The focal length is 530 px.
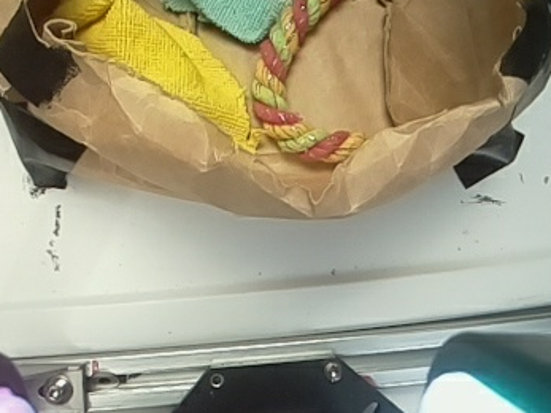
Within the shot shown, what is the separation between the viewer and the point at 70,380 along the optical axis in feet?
0.866

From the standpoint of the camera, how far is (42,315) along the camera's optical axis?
27.0 centimetres

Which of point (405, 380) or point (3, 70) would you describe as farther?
point (405, 380)

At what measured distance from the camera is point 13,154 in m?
0.275

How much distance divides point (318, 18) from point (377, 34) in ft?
0.117

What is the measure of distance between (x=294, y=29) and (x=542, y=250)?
180 millimetres

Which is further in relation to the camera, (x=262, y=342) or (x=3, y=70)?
(x=262, y=342)

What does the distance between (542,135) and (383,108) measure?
94 millimetres

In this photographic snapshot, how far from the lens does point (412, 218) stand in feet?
0.960

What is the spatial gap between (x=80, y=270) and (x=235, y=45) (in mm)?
148

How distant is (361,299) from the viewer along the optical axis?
0.286 m

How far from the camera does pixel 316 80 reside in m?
0.286

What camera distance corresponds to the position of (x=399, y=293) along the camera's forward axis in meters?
0.288

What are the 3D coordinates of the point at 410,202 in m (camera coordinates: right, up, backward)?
(0.073, 0.002, -0.293)

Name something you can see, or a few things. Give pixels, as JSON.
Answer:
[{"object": "bag", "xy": [207, 169]}, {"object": "rope", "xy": [308, 10]}]

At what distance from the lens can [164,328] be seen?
27.5cm

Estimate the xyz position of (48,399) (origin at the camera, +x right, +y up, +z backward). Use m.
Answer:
(-0.118, -0.102, -0.262)
